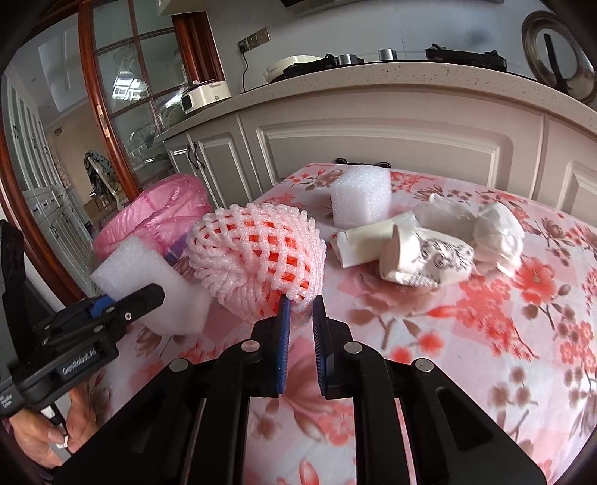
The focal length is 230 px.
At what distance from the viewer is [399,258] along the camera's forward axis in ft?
0.54

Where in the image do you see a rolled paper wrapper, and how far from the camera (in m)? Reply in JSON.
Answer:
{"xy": [369, 238], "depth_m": 0.223}

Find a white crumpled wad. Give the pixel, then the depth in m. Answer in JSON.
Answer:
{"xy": [496, 231], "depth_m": 0.135}

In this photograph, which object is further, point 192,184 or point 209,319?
point 192,184

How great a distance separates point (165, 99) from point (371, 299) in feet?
5.37

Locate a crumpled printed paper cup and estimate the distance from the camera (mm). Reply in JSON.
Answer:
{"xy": [425, 261], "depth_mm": 162}

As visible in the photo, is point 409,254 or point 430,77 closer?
point 409,254

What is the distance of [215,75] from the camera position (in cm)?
115.8

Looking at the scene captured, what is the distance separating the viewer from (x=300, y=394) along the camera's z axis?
5.66 inches

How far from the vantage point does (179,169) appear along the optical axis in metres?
1.10

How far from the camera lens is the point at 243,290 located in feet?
0.40

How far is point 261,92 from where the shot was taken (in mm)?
457

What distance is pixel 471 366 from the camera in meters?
0.12

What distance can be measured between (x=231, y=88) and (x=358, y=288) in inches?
62.34

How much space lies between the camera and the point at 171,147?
99.7 cm

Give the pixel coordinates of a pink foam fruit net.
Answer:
(258, 253)

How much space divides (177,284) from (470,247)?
24.7 cm

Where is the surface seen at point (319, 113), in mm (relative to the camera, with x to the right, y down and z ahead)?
(41, -289, 443)

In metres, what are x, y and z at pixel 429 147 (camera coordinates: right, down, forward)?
(0.236, -0.182, 0.347)
